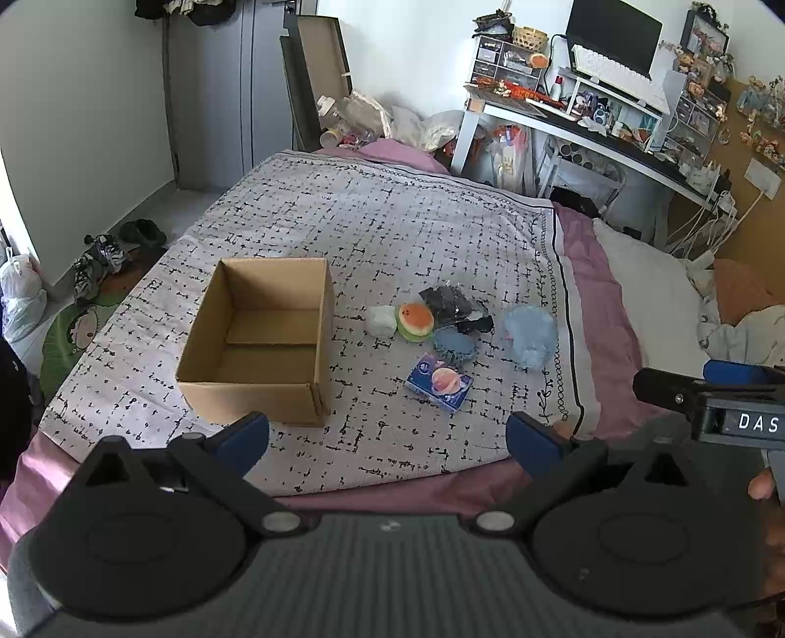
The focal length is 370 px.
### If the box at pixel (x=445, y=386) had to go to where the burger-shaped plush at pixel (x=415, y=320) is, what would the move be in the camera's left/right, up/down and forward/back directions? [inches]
1.2 to the left / 3.1 up / 2.2 forward

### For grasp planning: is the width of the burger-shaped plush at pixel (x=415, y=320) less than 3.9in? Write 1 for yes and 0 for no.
1

